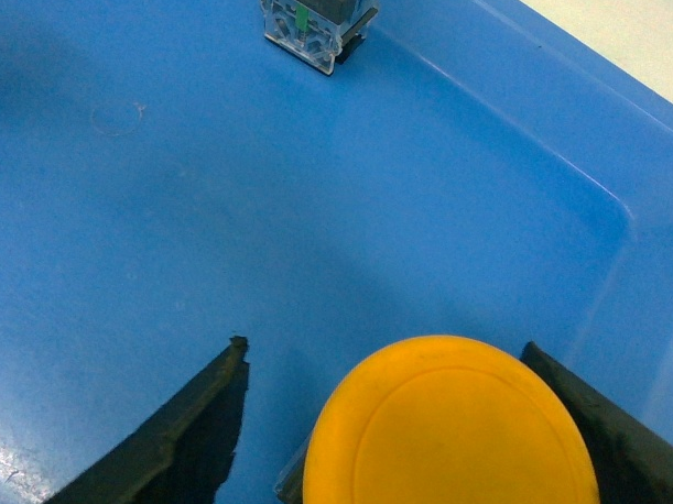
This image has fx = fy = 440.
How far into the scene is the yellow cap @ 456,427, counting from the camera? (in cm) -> 6.8cm.
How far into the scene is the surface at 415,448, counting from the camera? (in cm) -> 6.4cm.
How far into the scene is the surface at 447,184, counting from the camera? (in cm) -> 16.7cm.
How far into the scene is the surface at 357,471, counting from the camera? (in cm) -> 6.0cm.
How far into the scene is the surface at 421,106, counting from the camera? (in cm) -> 18.0cm.
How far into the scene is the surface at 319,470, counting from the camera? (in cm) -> 6.1cm.
